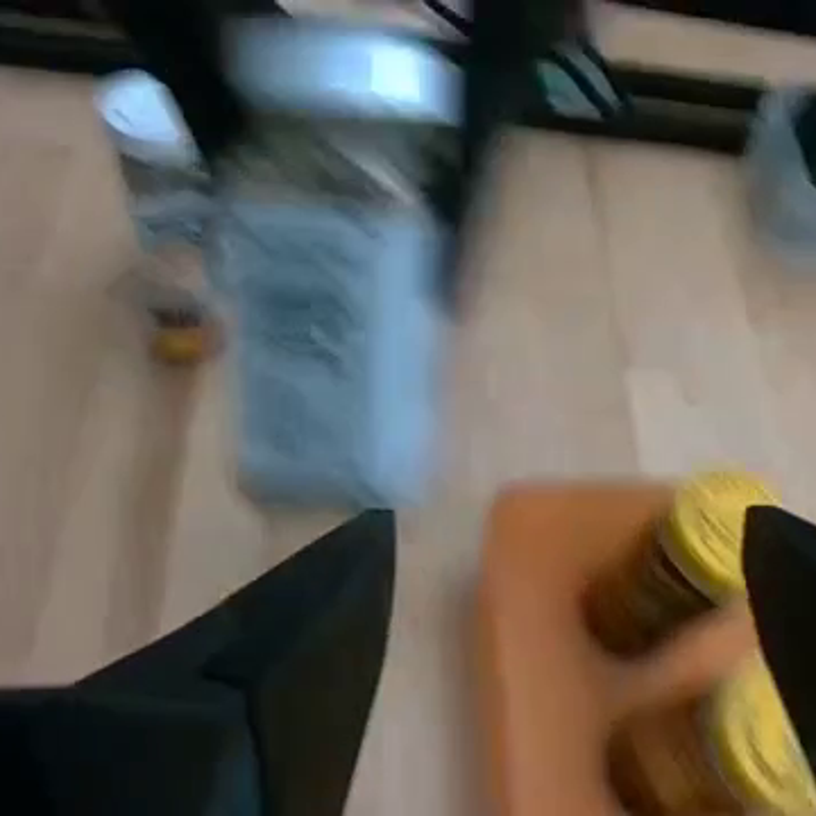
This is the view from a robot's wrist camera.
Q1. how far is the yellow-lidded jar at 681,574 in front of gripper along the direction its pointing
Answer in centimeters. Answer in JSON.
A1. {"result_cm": 13}

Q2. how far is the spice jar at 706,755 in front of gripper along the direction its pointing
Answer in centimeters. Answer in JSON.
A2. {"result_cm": 9}

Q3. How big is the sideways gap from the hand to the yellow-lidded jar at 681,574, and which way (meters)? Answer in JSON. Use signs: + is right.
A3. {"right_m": 0.06}

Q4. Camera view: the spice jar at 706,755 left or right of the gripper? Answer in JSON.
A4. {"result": "right"}

